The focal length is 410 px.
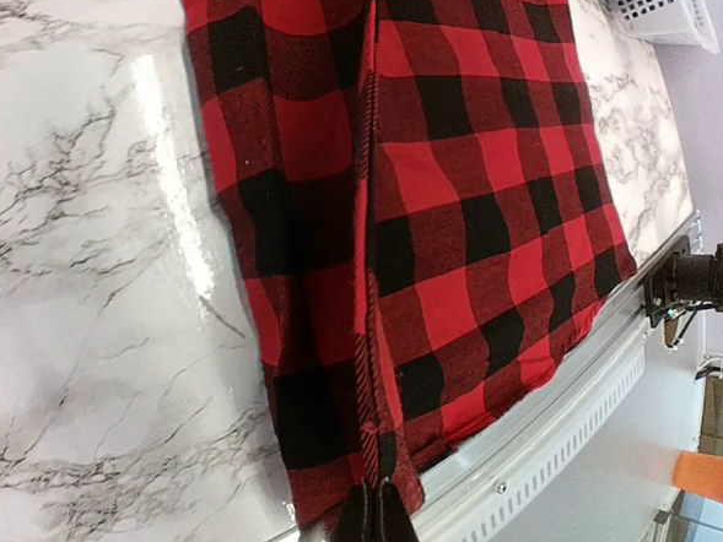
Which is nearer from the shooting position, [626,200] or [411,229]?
[411,229]

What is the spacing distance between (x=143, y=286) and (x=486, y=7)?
29.9cm

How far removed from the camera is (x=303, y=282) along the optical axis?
0.193 meters

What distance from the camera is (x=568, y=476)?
1.092 ft

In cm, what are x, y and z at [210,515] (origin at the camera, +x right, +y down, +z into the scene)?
(-7.7, 12.2, 17.4)

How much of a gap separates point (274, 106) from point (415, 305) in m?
0.128

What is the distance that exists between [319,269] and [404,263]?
0.050 m

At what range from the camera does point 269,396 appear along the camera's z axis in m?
0.187

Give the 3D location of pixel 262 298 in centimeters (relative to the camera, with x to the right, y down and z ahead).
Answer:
(-4.5, 1.2, 18.3)

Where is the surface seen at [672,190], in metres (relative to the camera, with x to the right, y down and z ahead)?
(0.435, -0.118, 0.463)

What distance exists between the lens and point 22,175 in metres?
0.134

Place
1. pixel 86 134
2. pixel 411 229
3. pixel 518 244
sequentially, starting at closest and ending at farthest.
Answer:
1. pixel 86 134
2. pixel 411 229
3. pixel 518 244

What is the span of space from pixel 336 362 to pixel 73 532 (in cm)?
16.2

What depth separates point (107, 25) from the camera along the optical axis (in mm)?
148

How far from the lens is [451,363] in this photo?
23.2cm

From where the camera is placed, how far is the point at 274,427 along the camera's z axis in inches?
7.52

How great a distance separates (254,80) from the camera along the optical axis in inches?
7.04

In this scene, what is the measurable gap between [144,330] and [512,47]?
31.3 centimetres

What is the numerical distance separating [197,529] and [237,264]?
13.6 centimetres

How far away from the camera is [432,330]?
0.231m

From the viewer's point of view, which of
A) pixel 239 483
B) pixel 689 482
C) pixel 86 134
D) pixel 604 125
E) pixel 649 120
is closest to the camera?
pixel 86 134

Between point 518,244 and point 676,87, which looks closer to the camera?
point 518,244
